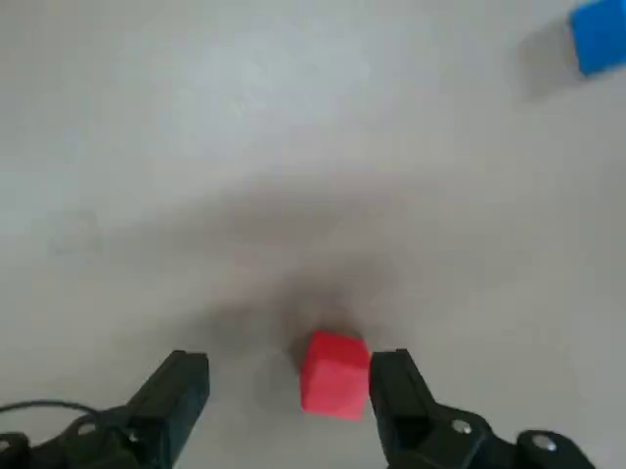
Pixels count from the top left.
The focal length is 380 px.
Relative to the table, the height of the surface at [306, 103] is 0.0 inches.
